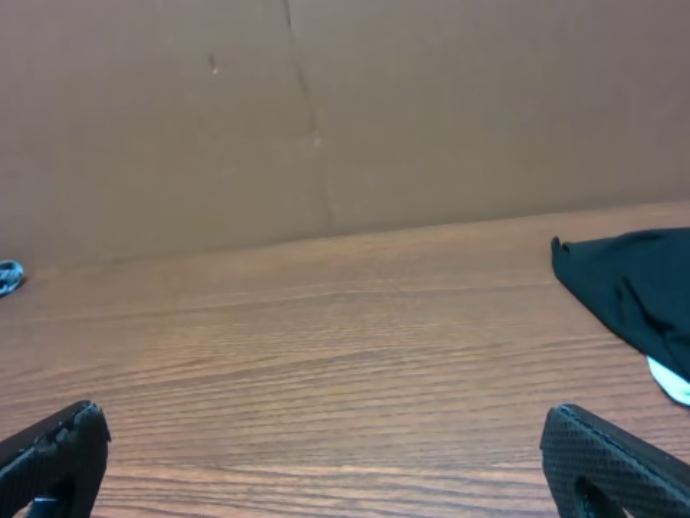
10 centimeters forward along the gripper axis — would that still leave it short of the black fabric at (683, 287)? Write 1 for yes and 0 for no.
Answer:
1
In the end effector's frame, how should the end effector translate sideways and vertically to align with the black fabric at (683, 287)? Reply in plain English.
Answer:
The in-plane displacement from the gripper axis to the black fabric at (683, 287) amounts to 29.4 centimeters right and 10.9 centimeters down.
